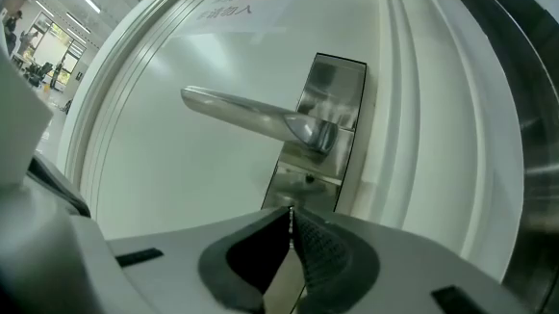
Question: Would the lever handle make it through a 4 cm-wide passage? Write 1 for yes and 0 for no.
Answer: 1

Question: So how far away from us is the lever handle in this picture, in centimetres?
Answer: around 9.9 cm

Question: Estimate depth: the steel lock plate. In centimetres, please.
Answer: around 15.0 cm

Question: Kindly provide the distance between the lever handle at pixel (249,113) and the steel lock plate at pixel (326,115). In centimetres, please.
Answer: around 8.4 cm

